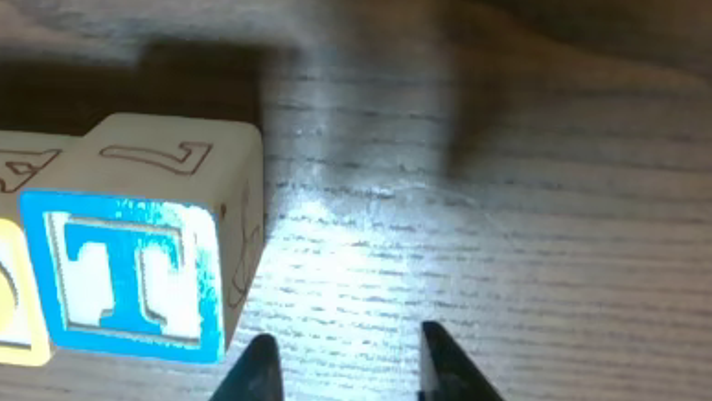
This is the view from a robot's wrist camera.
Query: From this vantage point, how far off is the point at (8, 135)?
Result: 0.109 metres
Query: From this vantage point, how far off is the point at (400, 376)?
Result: 0.137 metres
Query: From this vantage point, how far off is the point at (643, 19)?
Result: 0.095 metres
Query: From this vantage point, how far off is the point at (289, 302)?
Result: 0.129 metres
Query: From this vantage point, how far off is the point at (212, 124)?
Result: 0.107 metres
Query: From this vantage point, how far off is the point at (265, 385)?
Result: 0.080 metres
